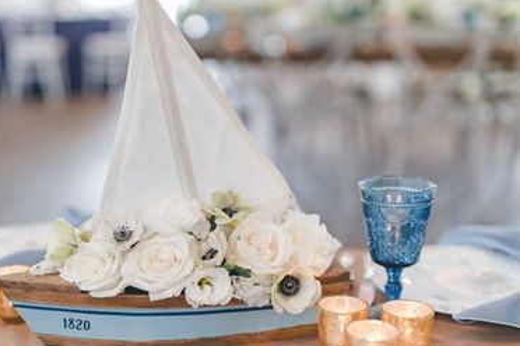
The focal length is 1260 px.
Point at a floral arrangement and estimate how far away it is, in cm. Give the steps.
Pixel: (199, 253)
Edge pixels: (48, 250), (333, 256)
Size in pixels = sqrt((333 - 48)**2 + (256 - 250)**2) = 285 px
Real size ~ 28.2 cm
Distance = focal length * real size / size in pixels = 1260 * 28.2 / 285 = 124.7 cm
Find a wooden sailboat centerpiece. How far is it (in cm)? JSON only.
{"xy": [181, 226], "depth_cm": 124.6}
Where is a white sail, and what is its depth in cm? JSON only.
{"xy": [179, 129], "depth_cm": 129.7}
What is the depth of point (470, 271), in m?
1.443
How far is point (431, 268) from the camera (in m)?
1.457
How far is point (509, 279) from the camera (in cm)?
141.4
